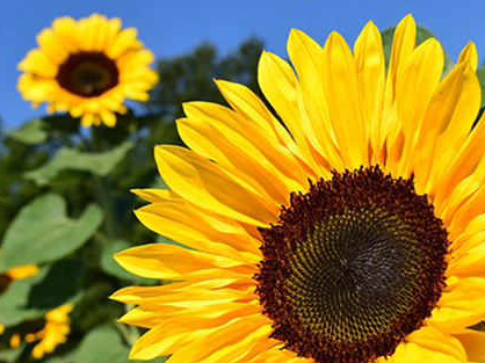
Width of the dark brown disc floret seen at (353, 267) please. -> The dark brown disc floret seen at (353, 267) measures 3.0 inches across.
Distance of the dark brown disc floret seen at (353, 267) relative to the large yellow sunflower seen at (344, 246)? -> Measured in 3D, the distance from the large yellow sunflower seen at (344, 246) to the dark brown disc floret seen at (353, 267) is 0.6 inches.
What's the camera depth reading for the green leaf seen at (33, 296)? -> The green leaf seen at (33, 296) lies at roughly 41.2 inches from the camera.
